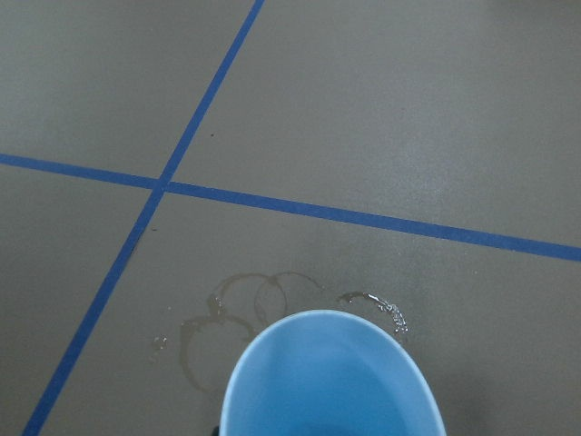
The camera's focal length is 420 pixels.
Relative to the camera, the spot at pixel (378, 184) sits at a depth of 30.6 centimeters.
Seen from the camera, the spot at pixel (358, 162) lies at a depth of 31.9 centimeters.
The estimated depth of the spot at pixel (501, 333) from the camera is 24.2 centimeters.
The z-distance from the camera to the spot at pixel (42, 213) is 32.2 centimeters.
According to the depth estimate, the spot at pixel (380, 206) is 29.6 centimeters from the camera.
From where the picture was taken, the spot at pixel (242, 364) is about 12.6 centimeters away.
